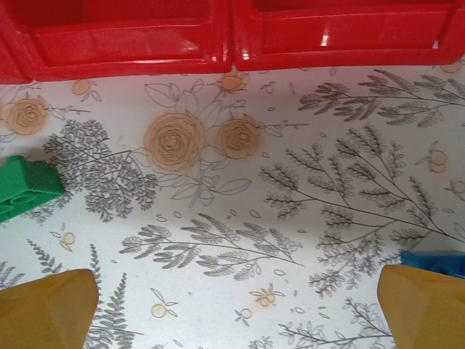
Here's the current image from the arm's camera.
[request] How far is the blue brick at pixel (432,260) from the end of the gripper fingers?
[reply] 11.2 cm
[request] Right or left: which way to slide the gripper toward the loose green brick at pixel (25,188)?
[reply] Left
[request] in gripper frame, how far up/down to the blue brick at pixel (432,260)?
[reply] 2.9 cm down
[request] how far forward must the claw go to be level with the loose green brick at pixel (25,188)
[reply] 6.7 cm
